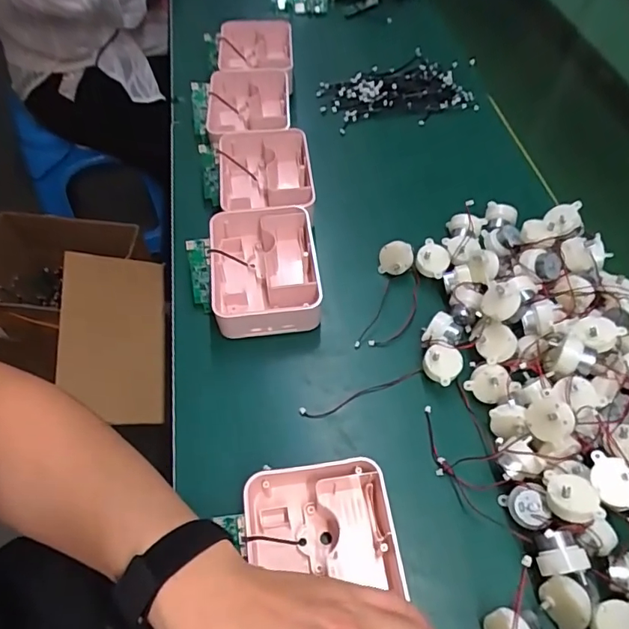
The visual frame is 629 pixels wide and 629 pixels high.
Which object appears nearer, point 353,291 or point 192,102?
point 353,291

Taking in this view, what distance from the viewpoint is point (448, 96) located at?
669 millimetres

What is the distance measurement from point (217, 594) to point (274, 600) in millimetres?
31

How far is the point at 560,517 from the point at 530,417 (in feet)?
0.253

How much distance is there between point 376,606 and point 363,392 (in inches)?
7.17

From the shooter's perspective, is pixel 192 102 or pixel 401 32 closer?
pixel 192 102

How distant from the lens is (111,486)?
305 mm

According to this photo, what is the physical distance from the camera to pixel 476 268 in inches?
18.62

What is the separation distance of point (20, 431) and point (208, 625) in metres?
0.172

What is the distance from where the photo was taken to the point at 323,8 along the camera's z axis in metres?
0.820

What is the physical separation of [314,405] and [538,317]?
20.5 cm

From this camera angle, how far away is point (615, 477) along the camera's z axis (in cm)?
34.3

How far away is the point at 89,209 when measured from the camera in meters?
1.247

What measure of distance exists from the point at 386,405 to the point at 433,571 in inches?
5.14

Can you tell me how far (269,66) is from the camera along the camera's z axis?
65.9cm

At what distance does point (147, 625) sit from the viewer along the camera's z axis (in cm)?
26.5

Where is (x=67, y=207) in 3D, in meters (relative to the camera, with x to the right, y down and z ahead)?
(-0.614, -0.267, 1.237)

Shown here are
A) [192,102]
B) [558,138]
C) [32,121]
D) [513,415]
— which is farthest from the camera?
[558,138]

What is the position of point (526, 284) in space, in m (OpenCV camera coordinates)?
(0.191, -0.027, 0.449)

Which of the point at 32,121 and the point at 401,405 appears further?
the point at 32,121

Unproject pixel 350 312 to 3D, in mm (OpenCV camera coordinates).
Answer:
(36, -2, 488)

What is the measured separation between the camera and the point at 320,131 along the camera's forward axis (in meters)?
0.653

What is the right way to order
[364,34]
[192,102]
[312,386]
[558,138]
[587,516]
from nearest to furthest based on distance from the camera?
[587,516] → [312,386] → [192,102] → [364,34] → [558,138]
